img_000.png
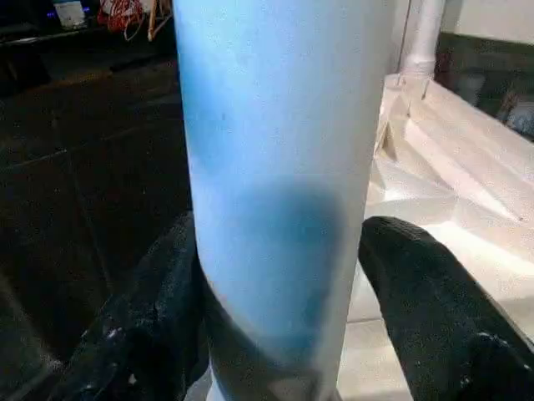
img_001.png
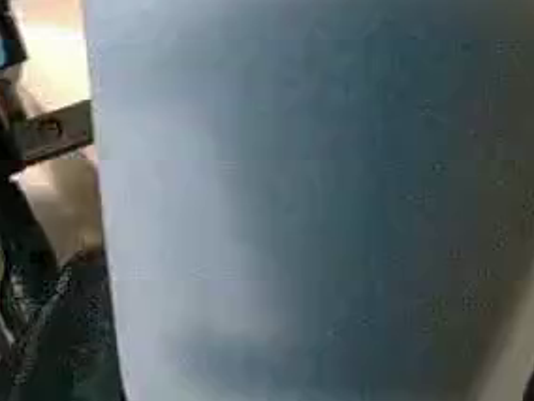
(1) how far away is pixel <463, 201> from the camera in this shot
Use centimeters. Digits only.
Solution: 5
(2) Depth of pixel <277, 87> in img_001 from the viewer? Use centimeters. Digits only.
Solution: 5
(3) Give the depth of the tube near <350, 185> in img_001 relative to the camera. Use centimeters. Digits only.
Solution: 5
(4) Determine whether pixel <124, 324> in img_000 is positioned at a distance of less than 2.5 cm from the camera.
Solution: Nope
